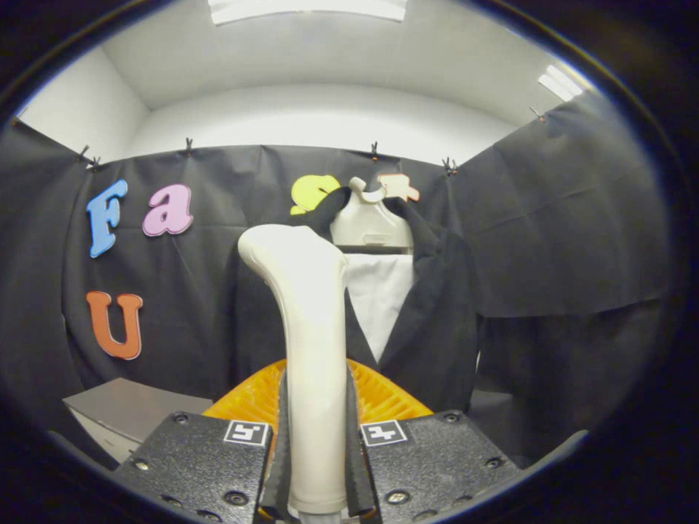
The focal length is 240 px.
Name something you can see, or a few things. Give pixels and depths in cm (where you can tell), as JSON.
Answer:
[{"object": "grey table", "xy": [137, 406]}, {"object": "white garment steamer", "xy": [307, 351], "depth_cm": 10.9}]

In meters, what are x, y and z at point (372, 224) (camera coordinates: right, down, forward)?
(0.036, -0.066, 0.360)

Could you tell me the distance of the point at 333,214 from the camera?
351mm

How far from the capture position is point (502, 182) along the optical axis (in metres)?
0.712

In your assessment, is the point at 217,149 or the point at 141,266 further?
the point at 217,149

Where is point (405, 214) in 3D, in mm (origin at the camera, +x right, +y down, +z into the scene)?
(95, -90, 379)

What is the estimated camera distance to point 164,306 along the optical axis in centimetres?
62.0

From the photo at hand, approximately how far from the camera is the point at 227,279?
30.3 cm

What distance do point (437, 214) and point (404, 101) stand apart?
94.2cm

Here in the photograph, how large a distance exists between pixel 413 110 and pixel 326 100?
1.784ft

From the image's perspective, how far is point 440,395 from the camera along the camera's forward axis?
274 mm

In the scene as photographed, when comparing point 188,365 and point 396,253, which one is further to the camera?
point 188,365

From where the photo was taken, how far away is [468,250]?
15.05 inches

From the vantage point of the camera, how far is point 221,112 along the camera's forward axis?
84.2cm

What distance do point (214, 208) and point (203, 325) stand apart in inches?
18.25

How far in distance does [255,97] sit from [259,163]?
2.134ft

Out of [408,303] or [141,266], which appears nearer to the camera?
[408,303]

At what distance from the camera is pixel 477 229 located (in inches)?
34.37
